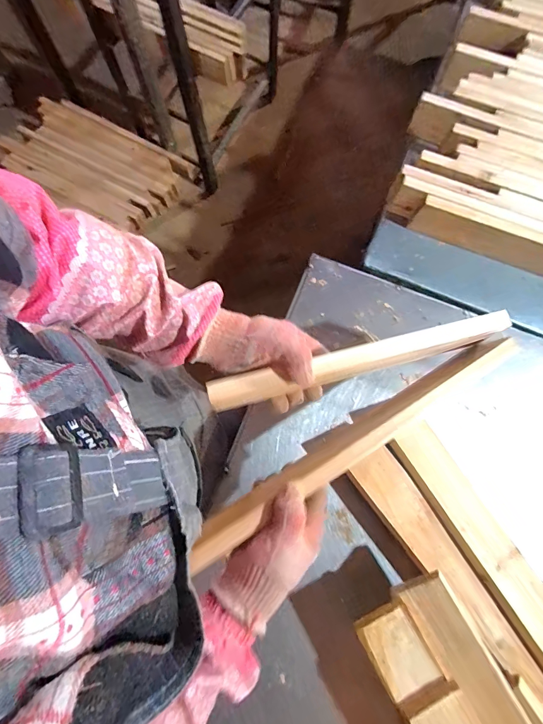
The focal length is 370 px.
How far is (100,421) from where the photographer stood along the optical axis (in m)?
0.212

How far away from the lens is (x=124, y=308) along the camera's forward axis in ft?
1.081

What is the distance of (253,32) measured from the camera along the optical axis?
5.558ft

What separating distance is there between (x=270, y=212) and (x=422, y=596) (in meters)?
1.353

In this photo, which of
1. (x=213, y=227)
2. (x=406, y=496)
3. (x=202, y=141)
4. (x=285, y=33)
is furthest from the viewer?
(x=285, y=33)

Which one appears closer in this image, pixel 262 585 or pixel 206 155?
pixel 262 585

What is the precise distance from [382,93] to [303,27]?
482mm

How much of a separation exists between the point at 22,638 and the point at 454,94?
0.856m

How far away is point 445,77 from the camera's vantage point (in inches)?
26.96

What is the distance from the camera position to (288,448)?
21.71 inches

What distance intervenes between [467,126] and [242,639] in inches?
31.02

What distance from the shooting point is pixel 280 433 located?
562 mm

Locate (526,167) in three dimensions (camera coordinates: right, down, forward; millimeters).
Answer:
(420, -320, 601)

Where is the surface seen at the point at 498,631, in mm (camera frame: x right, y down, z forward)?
(292, 346, 470)

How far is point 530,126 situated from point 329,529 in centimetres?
74.9

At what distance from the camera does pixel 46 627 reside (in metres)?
0.142

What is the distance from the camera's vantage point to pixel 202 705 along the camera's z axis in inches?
12.00

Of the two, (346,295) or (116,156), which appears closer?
(346,295)

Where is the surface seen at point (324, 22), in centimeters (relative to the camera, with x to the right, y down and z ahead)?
(23.5, -151.5, 163.3)

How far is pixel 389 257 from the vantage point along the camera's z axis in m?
0.628

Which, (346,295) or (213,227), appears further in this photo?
(213,227)

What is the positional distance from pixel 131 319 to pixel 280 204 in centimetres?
129.4

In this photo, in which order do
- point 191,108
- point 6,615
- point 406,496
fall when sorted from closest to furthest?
1. point 6,615
2. point 406,496
3. point 191,108
